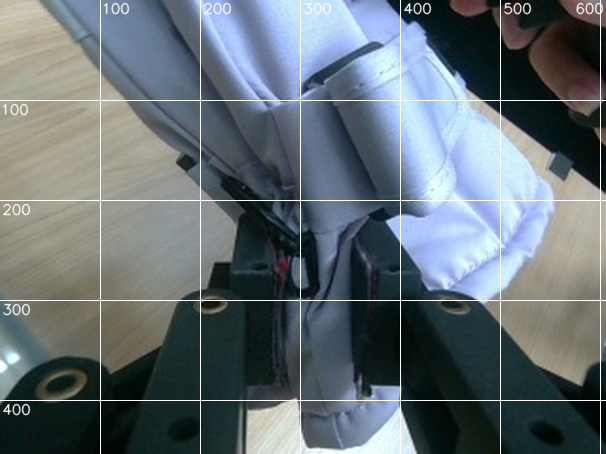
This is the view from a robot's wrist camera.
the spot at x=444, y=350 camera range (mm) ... 64
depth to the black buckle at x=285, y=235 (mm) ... 91
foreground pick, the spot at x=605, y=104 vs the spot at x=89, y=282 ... spot at x=605, y=104
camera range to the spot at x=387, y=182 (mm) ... 81
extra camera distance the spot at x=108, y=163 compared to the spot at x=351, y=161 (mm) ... 189
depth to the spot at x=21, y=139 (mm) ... 260
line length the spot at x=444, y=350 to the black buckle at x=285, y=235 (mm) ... 40
